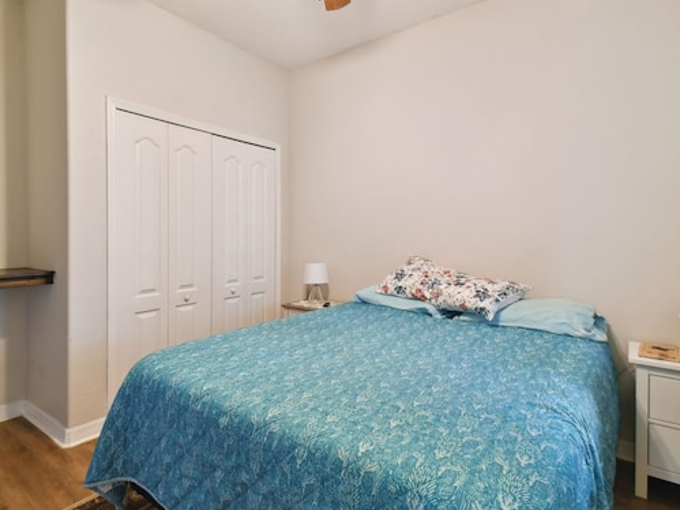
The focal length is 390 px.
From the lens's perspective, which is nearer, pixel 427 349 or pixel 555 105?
pixel 427 349

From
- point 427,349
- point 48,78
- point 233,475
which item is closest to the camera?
point 233,475

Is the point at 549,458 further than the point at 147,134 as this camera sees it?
No

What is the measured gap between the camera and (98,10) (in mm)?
2198

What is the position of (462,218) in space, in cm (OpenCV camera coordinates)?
(84, -25, 276)

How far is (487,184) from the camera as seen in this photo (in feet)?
8.70

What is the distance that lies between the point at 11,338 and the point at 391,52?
3.40 metres

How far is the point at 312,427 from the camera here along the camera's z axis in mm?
1042

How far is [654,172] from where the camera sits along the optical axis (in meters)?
2.17

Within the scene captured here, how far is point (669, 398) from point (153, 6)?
12.0 ft

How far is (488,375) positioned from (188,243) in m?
2.15

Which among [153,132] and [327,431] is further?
[153,132]

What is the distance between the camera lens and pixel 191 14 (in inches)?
104

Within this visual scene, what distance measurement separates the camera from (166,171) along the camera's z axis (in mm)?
2583

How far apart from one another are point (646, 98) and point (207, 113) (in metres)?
2.74

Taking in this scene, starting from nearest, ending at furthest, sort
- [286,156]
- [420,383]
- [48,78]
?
[420,383] < [48,78] < [286,156]

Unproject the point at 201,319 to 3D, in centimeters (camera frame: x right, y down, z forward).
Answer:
(-106, 49, 287)

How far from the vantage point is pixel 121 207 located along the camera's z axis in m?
2.33

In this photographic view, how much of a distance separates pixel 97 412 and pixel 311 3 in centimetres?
297

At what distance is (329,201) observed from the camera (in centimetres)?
341

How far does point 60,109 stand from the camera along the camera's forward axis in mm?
2118

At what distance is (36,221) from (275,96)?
86.3 inches

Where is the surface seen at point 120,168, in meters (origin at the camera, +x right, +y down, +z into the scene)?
(-1.39, -0.55, 2.32)
